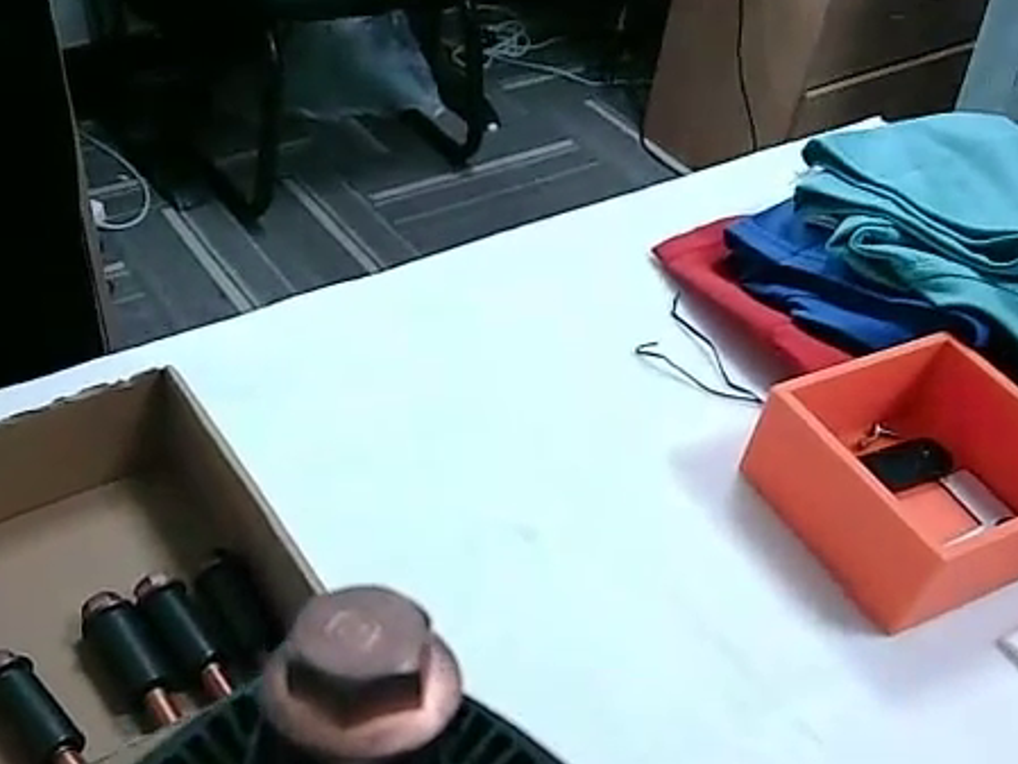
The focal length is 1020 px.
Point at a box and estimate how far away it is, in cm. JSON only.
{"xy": [898, 552], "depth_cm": 38.9}
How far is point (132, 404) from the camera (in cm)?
41.7
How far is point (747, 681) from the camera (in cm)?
39.0
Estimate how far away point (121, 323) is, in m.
1.52
